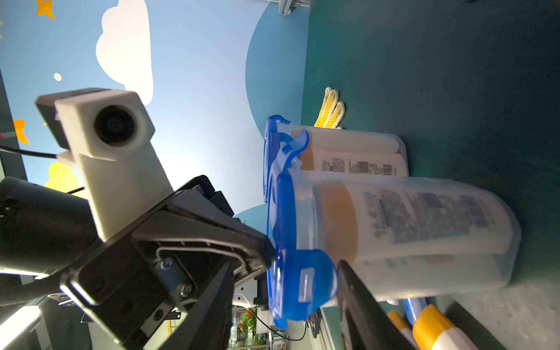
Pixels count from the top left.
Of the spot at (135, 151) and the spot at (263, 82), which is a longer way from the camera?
spot at (263, 82)

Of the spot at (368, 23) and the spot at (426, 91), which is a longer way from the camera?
spot at (368, 23)

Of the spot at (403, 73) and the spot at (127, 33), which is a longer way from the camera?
spot at (127, 33)

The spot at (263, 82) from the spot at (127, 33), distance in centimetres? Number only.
43.1

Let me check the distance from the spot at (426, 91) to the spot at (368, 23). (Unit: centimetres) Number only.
16.0

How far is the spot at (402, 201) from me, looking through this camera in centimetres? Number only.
11.8

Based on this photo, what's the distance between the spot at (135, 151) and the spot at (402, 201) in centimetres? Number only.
15.9

